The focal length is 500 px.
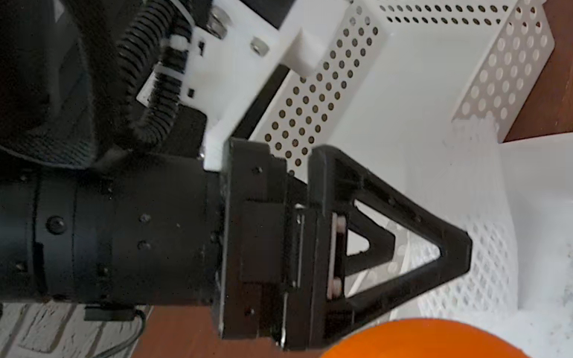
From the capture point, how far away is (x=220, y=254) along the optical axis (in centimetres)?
18.4

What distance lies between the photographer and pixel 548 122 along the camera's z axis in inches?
15.84

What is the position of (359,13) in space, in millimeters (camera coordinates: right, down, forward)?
(88, -172, 604)

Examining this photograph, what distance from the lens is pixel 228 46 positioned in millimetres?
227

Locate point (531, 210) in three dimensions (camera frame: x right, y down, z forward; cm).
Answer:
(18.2, 1.9, 34.9)

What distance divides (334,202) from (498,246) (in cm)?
19.9

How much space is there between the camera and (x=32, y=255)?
0.186m

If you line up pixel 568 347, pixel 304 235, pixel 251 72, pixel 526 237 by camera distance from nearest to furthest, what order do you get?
pixel 304 235 → pixel 251 72 → pixel 568 347 → pixel 526 237

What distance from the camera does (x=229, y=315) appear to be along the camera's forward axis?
177 millimetres

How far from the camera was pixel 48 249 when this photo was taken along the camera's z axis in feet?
0.613

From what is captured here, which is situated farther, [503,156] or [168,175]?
[503,156]

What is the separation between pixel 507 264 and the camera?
327 mm

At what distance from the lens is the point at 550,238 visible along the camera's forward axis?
34.0 cm

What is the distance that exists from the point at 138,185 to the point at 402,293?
0.331 ft

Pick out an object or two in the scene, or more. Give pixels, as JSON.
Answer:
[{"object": "foam net", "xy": [473, 204]}]

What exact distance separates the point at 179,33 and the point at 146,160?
5.0 cm

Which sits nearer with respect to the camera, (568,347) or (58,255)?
(58,255)

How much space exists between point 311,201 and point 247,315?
44mm
